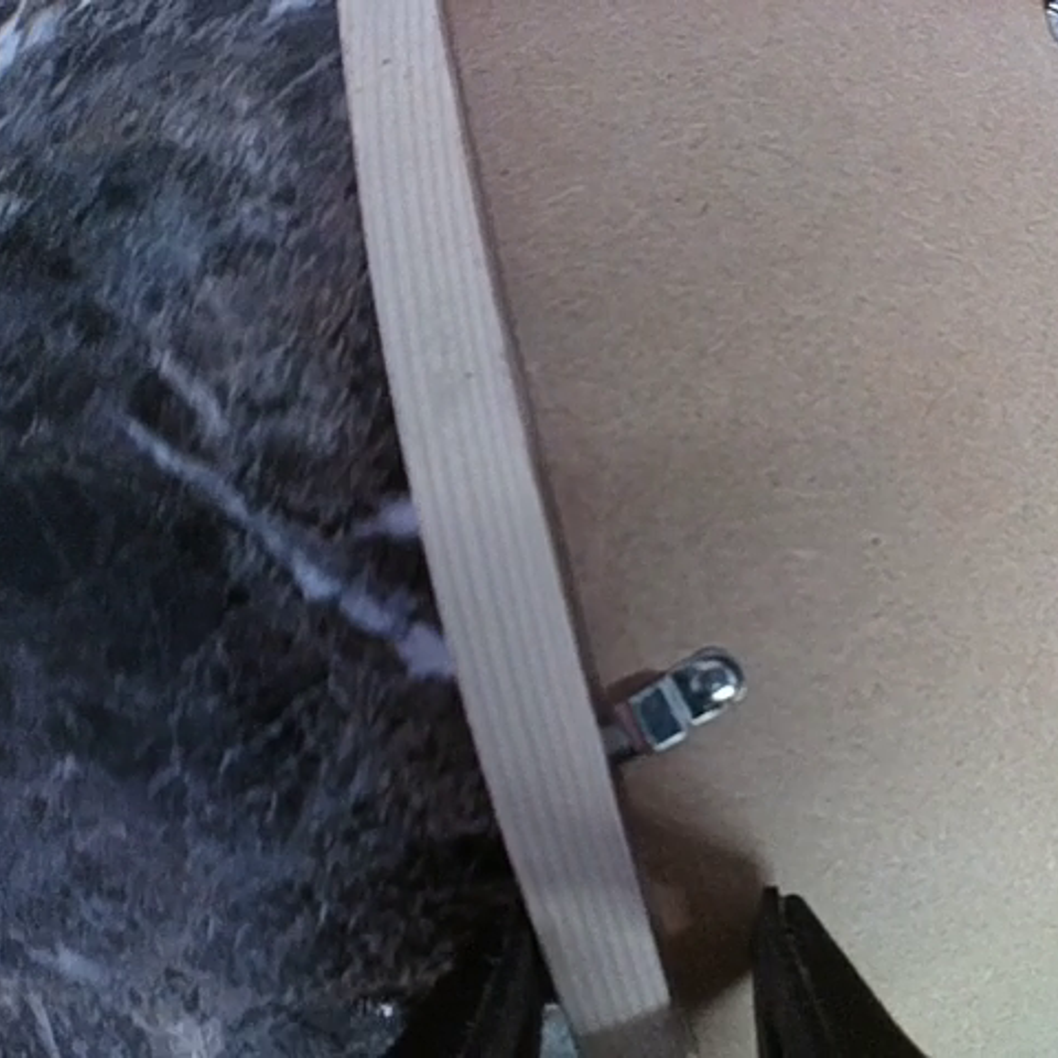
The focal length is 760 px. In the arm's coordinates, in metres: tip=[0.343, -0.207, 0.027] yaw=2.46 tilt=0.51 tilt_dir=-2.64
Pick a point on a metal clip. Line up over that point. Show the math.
Metal clip: at (691, 695)
Going straight down, the gripper lands at: (649, 932)
Gap right in the picture: about 0.007 m
Gap up in the picture: about 0.033 m
Picture right, in the arm's axes = (cos(yaw), sin(yaw)) = (cos(2.46), sin(2.46)) = (-0.777, 0.630)
Picture up, in the arm's axes = (-sin(yaw), cos(yaw)) = (-0.630, -0.777)
Move = gap right * picture right + gap up * picture up = 0.007 * (-0.777, 0.630) + 0.033 * (-0.630, -0.777) = (-0.026, -0.021) m
Goal = tip + move = (0.343, -0.207) + (-0.026, -0.021) = (0.317, -0.228) m
Length of the move = sqrt((-0.026)^2 + (-0.021)^2) = 0.033 m
Lined up already (within 0.02 m)? 0.033 >= 0.02, so no
